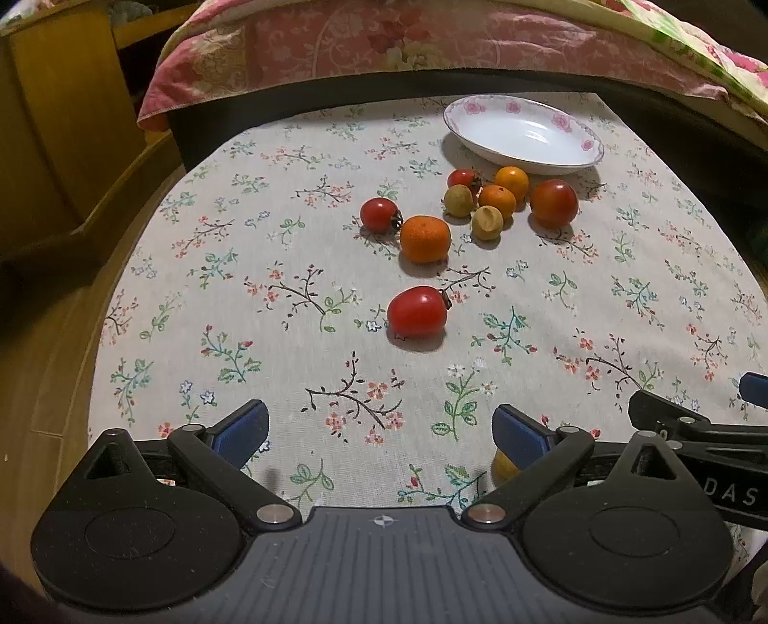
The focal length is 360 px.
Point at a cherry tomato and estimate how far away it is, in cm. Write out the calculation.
Position in the image: (379, 213)
Opposite edges: (361, 220), (398, 210)
Size in pixels = sqrt((398 - 361)^2 + (220 - 210)^2) = 38 px
True size: about 2.9 cm
Distance = focal length * true size / size in pixels = 360 * 2.9 / 38 = 27.5 cm
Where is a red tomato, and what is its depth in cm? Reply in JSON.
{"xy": [553, 200], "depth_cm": 25.3}
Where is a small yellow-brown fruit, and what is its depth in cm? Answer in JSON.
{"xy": [486, 220], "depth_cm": 25.6}
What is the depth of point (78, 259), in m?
0.611
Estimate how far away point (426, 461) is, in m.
0.175
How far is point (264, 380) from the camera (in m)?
0.203
